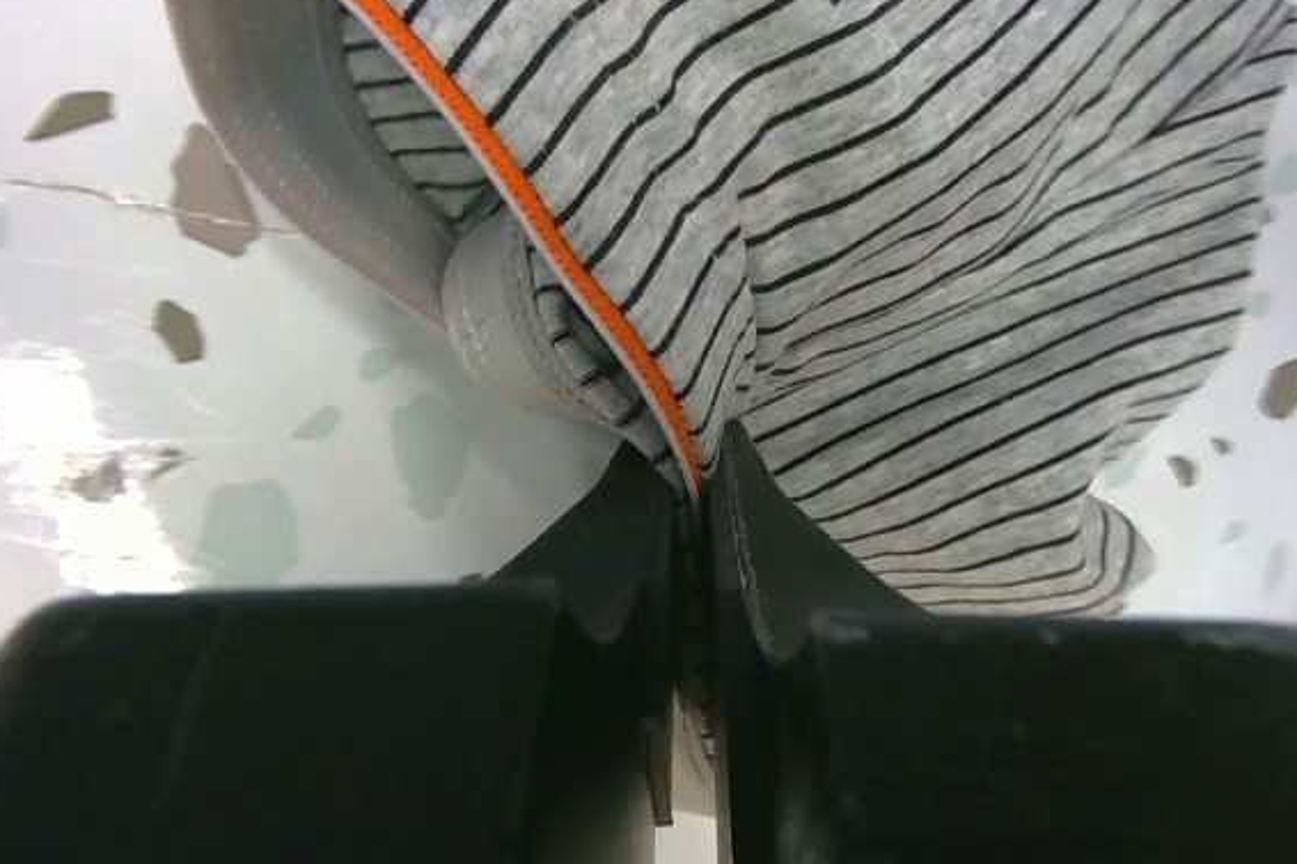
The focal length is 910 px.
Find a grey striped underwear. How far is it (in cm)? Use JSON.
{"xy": [936, 154], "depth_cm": 14.2}
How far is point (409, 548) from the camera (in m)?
0.159
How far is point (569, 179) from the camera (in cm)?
10.1
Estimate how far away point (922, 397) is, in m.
0.160
